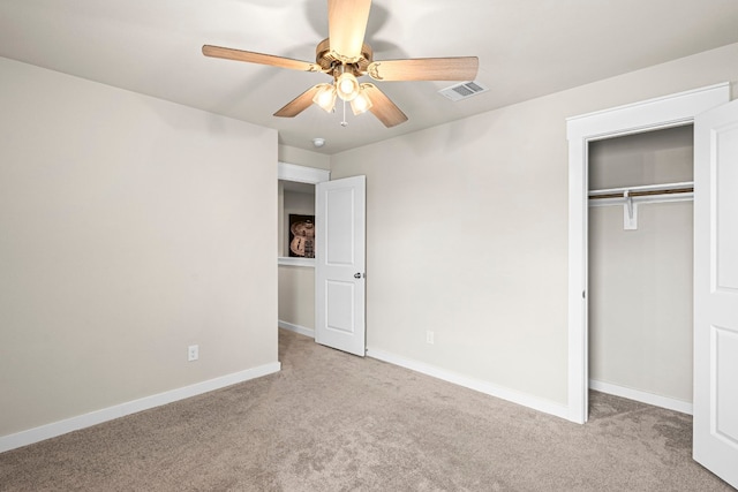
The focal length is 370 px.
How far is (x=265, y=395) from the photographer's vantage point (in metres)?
3.05

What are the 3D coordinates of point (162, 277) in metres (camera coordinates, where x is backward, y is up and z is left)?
(-2.91, -0.25, 1.64)

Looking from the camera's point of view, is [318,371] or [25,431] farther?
[318,371]

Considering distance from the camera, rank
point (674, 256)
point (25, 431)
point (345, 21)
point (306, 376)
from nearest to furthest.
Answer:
1. point (345, 21)
2. point (25, 431)
3. point (674, 256)
4. point (306, 376)

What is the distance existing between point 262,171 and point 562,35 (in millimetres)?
2642

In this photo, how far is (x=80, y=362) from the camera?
2.53 meters

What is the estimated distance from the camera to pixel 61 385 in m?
2.45

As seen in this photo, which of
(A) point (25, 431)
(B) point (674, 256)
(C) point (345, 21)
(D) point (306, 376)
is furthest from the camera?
(D) point (306, 376)

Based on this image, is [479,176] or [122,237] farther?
[479,176]

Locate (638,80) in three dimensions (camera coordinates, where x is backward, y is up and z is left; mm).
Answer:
(-2391, 1081, -1753)

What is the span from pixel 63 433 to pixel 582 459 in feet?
10.8

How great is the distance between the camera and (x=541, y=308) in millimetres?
2832

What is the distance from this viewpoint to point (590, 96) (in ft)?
8.46

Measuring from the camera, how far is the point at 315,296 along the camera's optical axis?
4.79 metres

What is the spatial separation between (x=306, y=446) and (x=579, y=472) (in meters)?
1.58

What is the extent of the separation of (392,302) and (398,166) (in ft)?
4.72

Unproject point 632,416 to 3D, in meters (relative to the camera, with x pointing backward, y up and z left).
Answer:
(-2.70, -1.26, -1.94)

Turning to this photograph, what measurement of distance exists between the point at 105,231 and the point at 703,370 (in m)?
3.91

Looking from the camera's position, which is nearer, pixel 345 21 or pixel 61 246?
pixel 345 21

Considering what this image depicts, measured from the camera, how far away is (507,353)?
9.89 feet

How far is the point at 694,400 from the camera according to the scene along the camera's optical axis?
2.14 m

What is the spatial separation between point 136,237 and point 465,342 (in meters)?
2.82

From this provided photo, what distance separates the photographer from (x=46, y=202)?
94.7 inches
